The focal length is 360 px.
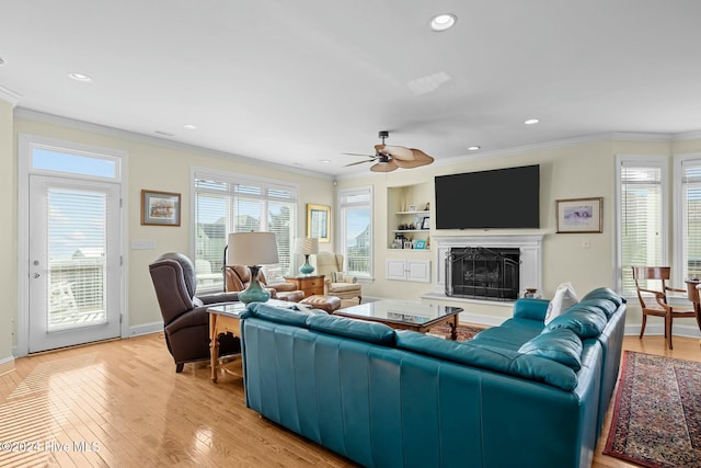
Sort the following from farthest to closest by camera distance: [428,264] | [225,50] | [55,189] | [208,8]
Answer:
1. [428,264]
2. [55,189]
3. [225,50]
4. [208,8]

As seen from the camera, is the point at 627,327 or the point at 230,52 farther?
the point at 627,327

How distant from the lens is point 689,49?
2660mm

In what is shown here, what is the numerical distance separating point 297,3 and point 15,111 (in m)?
3.67

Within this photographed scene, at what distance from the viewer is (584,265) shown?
4973 mm

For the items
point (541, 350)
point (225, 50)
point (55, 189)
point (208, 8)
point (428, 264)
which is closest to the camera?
point (541, 350)

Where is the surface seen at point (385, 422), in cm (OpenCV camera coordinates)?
(17, 91, 175)

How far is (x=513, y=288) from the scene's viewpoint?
5.51m

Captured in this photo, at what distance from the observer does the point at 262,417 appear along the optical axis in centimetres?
253

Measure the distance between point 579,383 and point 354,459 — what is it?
3.91 feet

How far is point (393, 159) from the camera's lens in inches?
167

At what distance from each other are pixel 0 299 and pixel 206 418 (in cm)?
260

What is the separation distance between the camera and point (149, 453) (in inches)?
83.8

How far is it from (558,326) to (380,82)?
2400mm

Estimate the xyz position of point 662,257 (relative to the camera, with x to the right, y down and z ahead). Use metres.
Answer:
(4.15, 0.31, 4.82)

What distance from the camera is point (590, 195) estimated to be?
16.2 feet

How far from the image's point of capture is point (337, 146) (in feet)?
17.8

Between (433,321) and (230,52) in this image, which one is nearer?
(230,52)

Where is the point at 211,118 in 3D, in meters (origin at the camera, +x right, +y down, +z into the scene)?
(-1.62, -1.35, 4.23)

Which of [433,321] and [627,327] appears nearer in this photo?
[433,321]

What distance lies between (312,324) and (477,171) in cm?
464

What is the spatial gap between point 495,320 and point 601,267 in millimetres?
1587

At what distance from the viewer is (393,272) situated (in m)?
6.91
